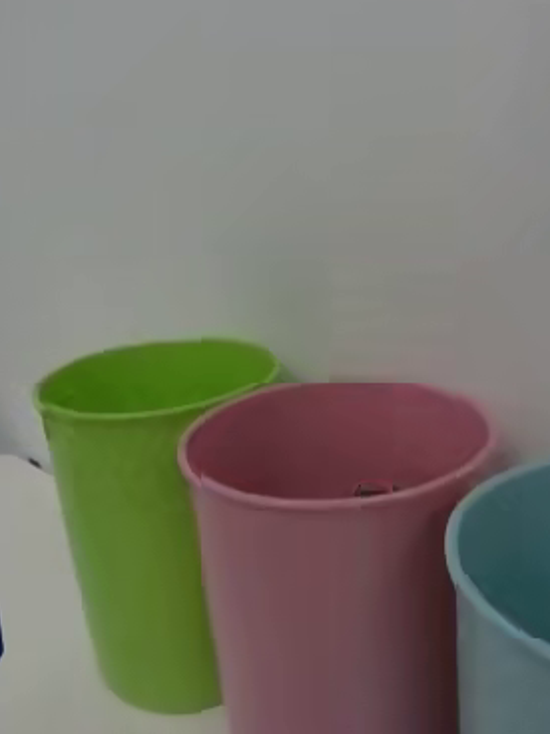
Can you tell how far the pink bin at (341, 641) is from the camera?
35.6 centimetres
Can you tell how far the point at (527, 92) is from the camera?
39.1 centimetres
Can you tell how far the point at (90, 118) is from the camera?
67.4 centimetres
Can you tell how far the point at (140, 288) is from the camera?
68.7 centimetres
